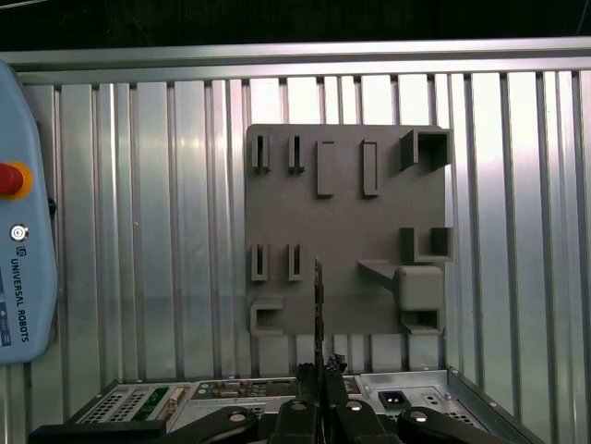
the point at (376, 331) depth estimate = 0.379 metres
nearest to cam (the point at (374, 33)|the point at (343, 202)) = the point at (343, 202)
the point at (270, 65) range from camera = 0.385 metres
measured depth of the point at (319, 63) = 0.386 metres
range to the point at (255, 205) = 0.375 metres
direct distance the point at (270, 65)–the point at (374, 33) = 0.966 metres
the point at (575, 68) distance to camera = 0.391 metres
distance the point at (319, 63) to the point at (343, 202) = 0.150 metres
